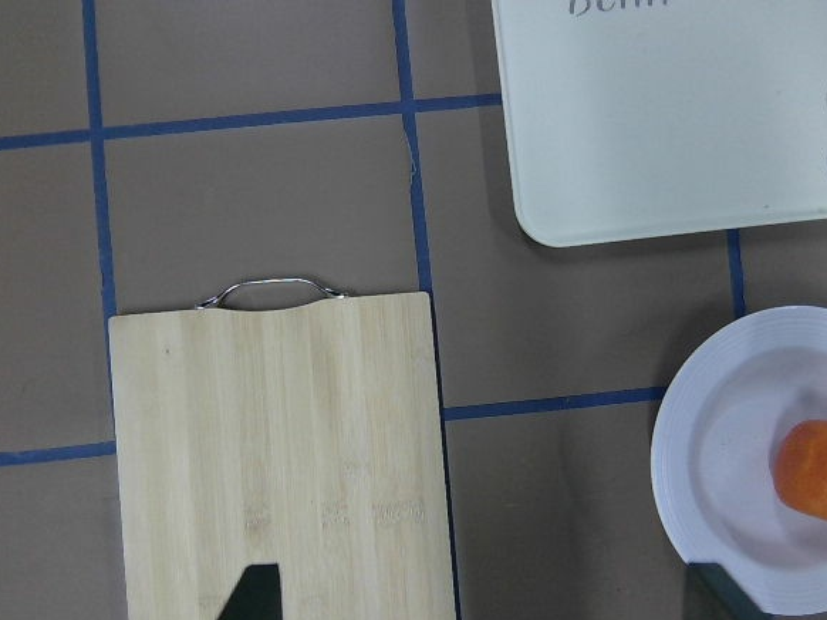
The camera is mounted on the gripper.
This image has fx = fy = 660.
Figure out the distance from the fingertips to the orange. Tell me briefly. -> About 393 millimeters from the orange.
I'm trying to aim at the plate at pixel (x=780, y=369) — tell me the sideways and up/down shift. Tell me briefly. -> Jog 250 millimeters to the right and 1 millimeter up.
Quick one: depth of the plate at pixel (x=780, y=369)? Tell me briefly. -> Somewhere near 491 millimeters.
